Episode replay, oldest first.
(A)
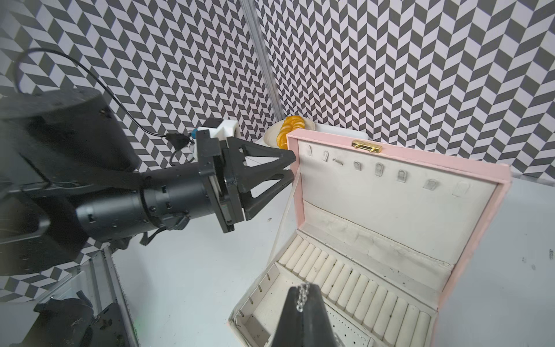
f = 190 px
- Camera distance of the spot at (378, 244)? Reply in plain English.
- The depth is 0.278 metres.
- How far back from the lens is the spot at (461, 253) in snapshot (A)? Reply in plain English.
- That's 0.209 metres.
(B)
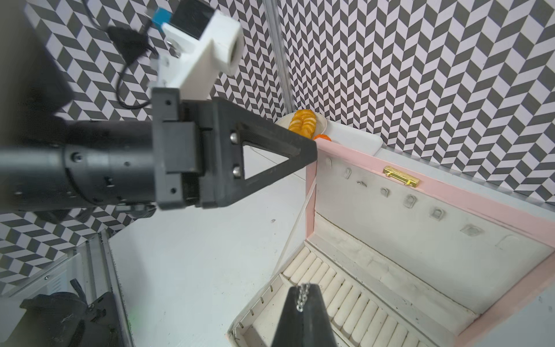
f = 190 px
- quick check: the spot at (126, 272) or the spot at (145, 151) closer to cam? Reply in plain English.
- The spot at (145, 151), by the look of it.
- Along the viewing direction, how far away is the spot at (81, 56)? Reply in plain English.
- Roughly 0.412 metres from the viewpoint.
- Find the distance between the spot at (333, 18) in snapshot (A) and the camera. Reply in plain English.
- Close to 0.484 metres.
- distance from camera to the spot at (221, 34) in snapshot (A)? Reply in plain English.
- Looks like 0.623 metres.
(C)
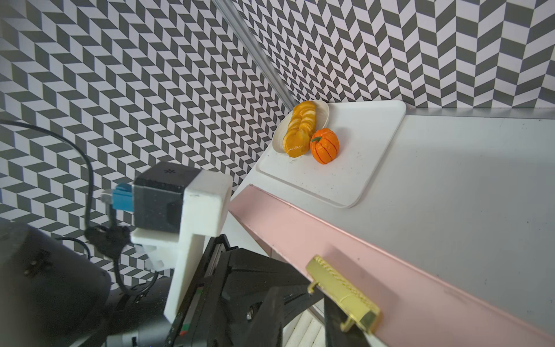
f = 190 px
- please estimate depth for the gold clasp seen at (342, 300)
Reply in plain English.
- Around 0.071 metres.
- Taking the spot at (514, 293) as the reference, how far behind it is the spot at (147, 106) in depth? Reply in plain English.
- 0.287 metres more distance.
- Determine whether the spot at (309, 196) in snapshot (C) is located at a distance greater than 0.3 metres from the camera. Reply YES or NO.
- YES.
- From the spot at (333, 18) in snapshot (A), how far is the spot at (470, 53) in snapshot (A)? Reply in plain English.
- About 0.301 metres, straight-line.
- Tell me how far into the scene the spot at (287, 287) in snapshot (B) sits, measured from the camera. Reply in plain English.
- Close to 0.322 metres.
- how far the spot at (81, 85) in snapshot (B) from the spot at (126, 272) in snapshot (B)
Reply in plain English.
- 0.409 metres
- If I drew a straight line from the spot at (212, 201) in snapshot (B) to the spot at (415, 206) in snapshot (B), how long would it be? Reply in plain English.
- It comes to 0.189 metres.
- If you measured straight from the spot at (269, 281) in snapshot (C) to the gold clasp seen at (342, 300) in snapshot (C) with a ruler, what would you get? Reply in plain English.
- Estimated: 0.085 metres.
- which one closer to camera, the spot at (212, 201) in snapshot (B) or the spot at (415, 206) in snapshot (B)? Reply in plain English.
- The spot at (212, 201) in snapshot (B).
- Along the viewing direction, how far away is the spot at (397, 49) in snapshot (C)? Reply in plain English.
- It's 0.344 metres away.
